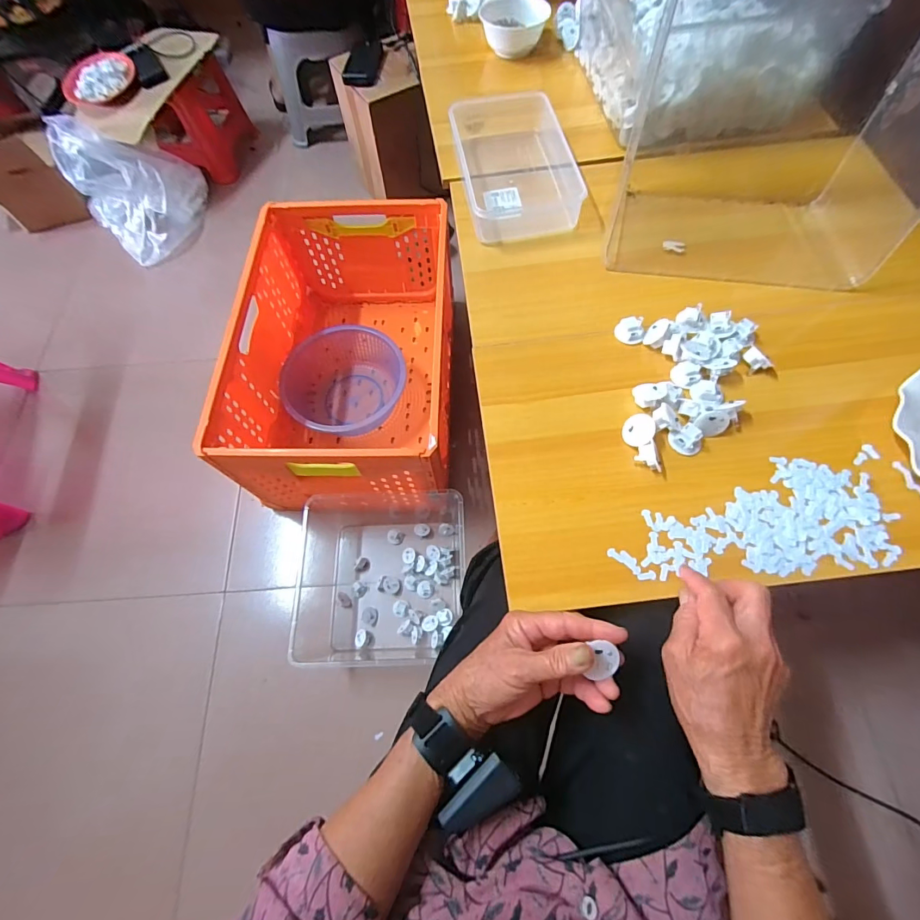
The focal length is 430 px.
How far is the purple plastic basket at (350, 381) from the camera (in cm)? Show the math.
Edges: (279, 381), (406, 381)
True size ≈ 30.5 cm
Size in pixels = 406 - 279 = 127 px
Distance from the camera = focal length * true size / size in pixels = 430 * 30.5 / 127 = 103.3 cm
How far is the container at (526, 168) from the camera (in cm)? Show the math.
Edges: (505, 95), (535, 239)
True size ≈ 20.4 cm
Size in pixels = sqrt((535 - 505)^2 + (239 - 95)^2) = 147 px
Distance from the camera = focal length * true size / size in pixels = 430 * 20.4 / 147 = 59.7 cm
